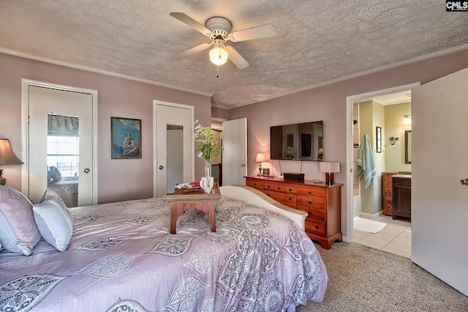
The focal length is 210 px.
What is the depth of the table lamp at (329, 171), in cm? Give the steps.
Endpoints: (329, 161), (329, 186)
Real span ≈ 36.8 cm
Apparent span = 186 - 161 = 25 px
Depth = focal length · real span / apparent span = 210 · 36.8 / 25 = 309.1 cm
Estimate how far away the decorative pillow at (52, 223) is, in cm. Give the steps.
Endpoints: (41, 199), (68, 246)
Real span ≈ 31.3 cm
Apparent span = √((68 - 41)² + (246 - 199)²) = 54 px
Depth = focal length · real span / apparent span = 210 · 31.3 / 54 = 121.7 cm
